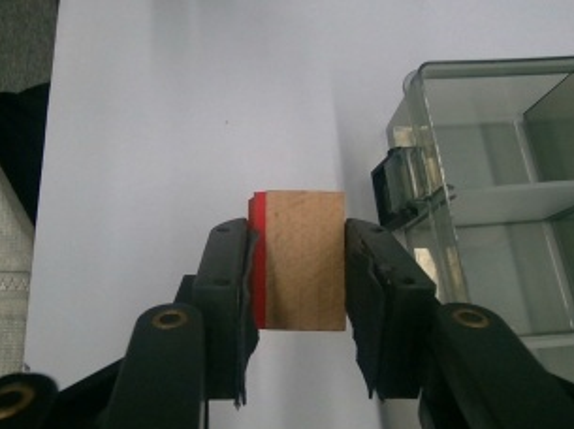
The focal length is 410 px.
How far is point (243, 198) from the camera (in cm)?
17.2
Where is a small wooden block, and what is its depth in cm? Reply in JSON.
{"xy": [298, 273], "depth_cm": 8.7}
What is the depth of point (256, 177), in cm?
17.5
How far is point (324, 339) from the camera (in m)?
0.158
